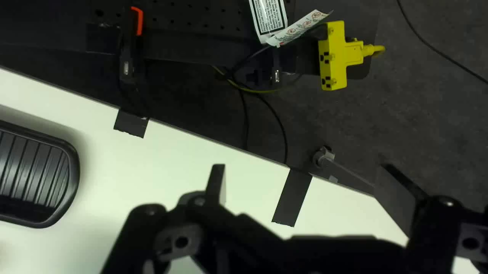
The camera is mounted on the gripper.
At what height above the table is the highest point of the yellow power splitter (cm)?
4.2

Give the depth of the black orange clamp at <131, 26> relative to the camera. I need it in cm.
41.5

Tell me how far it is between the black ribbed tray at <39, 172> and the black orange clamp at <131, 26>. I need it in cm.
28.4

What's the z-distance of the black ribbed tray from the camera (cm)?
46.0

